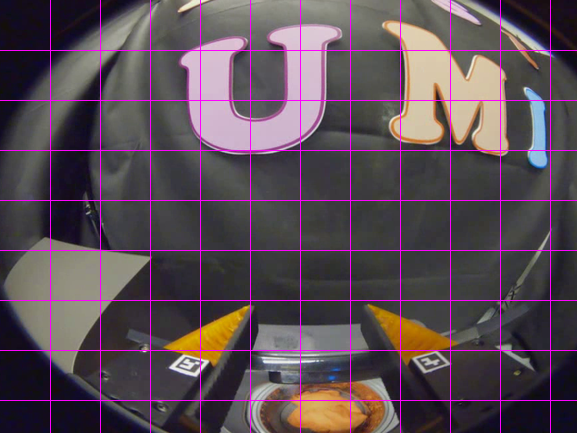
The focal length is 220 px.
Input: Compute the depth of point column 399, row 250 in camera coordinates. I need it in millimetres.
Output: Roughly 347 millimetres
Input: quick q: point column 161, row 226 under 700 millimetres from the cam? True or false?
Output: True
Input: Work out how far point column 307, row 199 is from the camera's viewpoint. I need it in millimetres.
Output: Roughly 331 millimetres
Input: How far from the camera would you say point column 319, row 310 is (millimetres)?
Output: Roughly 442 millimetres
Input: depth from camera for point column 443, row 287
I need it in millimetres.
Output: Roughly 382 millimetres
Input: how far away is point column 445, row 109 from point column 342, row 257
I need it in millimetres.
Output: Roughly 328 millimetres
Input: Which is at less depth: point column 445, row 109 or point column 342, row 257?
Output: Point column 445, row 109
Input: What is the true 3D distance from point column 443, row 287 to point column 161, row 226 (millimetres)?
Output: Roughly 643 millimetres
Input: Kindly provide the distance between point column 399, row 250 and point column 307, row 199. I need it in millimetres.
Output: Roughly 194 millimetres
